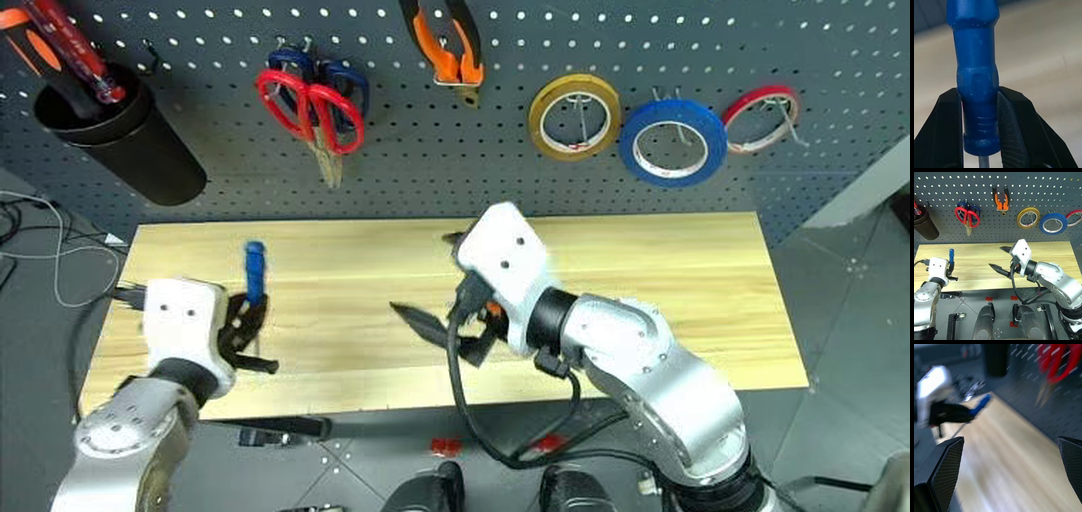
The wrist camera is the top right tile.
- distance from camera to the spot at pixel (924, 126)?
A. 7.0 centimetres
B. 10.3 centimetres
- A
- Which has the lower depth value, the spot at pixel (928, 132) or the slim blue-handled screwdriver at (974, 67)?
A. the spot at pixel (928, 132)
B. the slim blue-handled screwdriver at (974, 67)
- A
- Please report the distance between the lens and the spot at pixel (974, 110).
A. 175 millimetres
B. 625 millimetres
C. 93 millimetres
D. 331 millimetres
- C
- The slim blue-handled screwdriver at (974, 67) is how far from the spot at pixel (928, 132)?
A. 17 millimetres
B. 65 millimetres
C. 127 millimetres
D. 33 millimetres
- D
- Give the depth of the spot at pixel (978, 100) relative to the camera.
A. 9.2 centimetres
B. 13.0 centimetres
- A
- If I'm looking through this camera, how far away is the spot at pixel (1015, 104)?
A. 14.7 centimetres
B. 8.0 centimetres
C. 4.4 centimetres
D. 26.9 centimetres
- B
